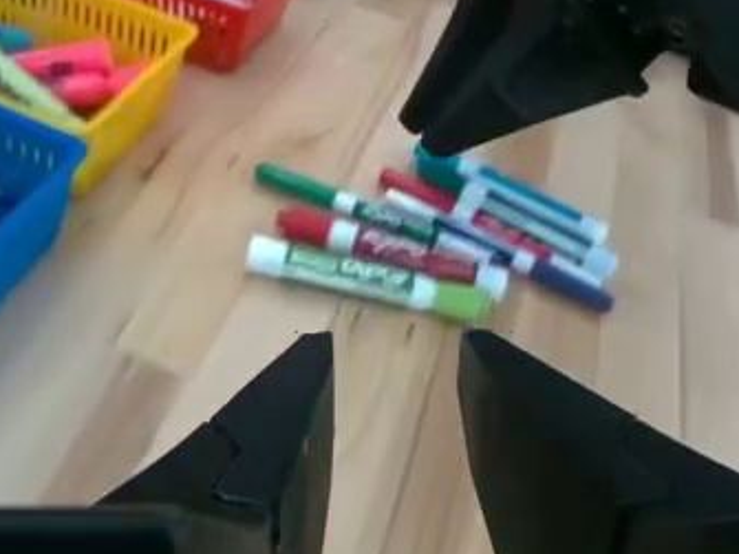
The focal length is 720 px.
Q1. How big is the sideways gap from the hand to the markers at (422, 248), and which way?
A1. 3.2 centimetres right

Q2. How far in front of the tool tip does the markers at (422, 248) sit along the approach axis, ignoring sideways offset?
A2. 24.9 centimetres

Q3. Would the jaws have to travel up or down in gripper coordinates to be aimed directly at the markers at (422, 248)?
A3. down

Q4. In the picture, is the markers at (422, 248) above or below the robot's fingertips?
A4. above

